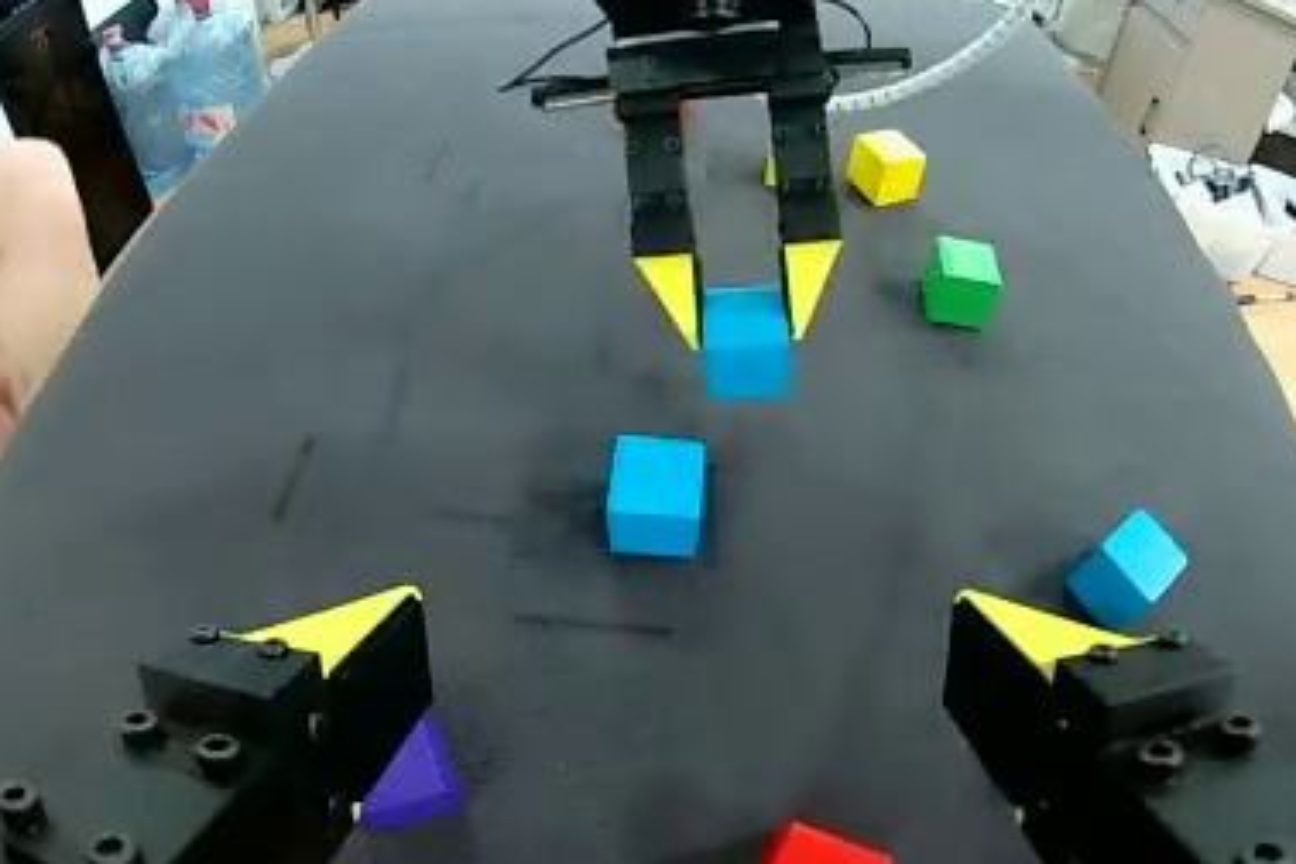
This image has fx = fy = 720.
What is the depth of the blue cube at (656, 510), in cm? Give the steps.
True size ≈ 4.0 cm
Edge pixels: (656, 440), (656, 557)
Size in the image = 557 − 440 = 117 px
Distance from the camera = focal length × true size / size in the image = 720 × 4.0 / 117 = 24.6 cm
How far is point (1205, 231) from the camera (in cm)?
153.0
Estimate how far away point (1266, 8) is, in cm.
128.8
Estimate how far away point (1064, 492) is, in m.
0.269
